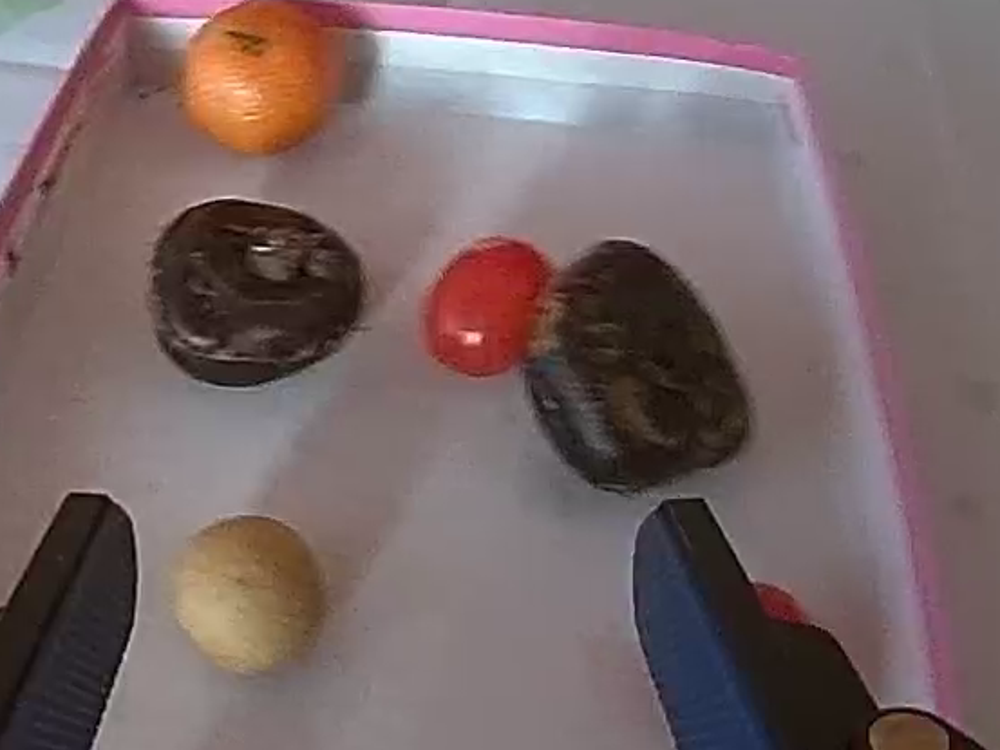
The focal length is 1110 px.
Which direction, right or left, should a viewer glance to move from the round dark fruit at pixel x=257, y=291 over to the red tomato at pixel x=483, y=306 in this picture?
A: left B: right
B

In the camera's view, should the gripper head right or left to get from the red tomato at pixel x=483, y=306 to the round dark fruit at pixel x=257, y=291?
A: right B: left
B

